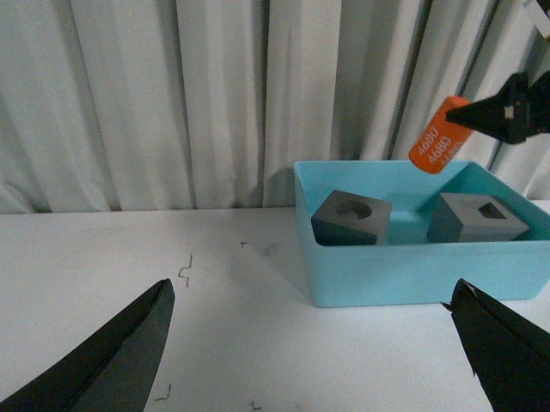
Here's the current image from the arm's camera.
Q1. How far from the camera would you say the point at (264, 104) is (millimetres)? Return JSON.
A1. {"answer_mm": 533}

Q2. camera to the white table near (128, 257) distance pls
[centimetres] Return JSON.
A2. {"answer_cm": 51.9}

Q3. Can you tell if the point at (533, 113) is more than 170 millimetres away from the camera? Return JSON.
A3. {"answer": true}

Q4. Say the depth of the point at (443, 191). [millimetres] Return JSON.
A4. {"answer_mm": 615}

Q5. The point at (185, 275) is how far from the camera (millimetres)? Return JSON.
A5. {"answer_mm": 486}

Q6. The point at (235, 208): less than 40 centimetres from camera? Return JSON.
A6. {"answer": false}

